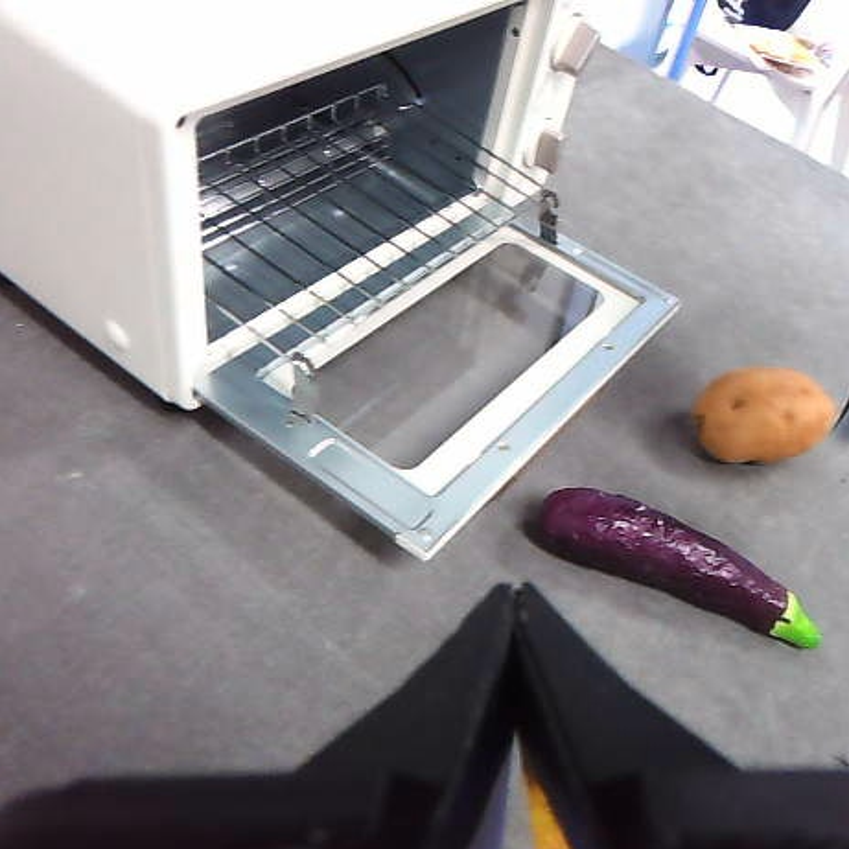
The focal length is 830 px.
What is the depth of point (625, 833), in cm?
5.7
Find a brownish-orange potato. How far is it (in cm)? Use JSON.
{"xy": [767, 415], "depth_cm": 52.6}
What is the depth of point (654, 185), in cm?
77.8
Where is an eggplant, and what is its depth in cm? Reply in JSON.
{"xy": [606, 533], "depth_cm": 46.0}
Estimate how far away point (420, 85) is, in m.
0.60
